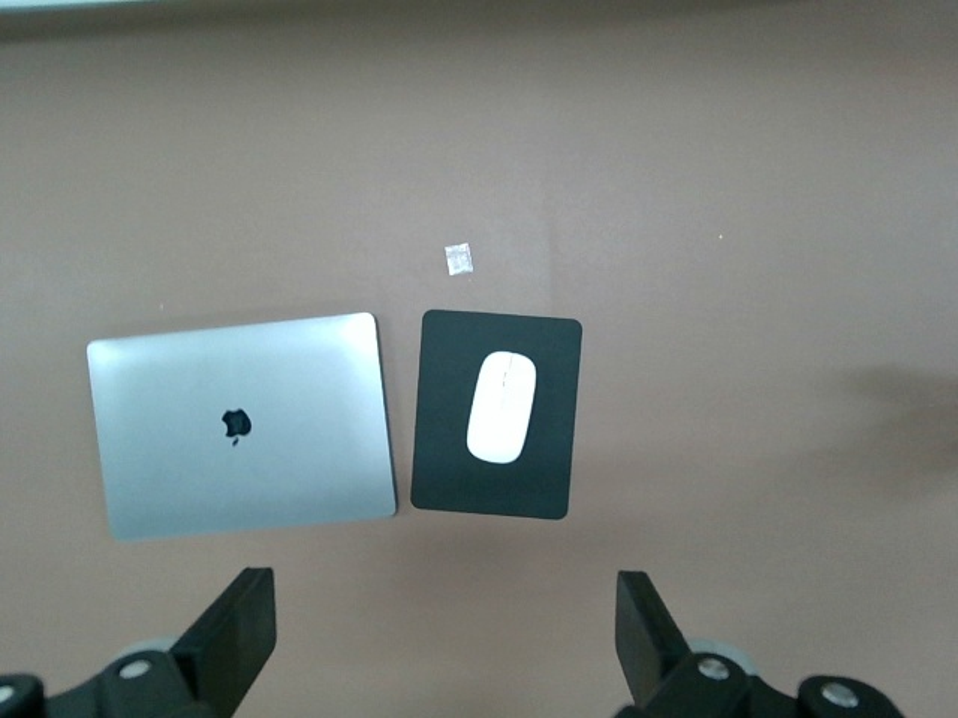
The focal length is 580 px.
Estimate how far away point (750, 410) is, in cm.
58.9
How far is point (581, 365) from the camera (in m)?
0.592
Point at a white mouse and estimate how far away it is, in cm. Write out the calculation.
Position in the image: (503, 395)
Edges: (491, 461), (512, 353)
Span in pixels = sqrt((512 - 491)**2 + (461 - 353)**2) = 110 px
Physical span ~ 11.2 cm
Distance = focal length * physical span / span in pixels = 580 * 11.2 / 110 = 59.1 cm
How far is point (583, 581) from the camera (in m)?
0.603
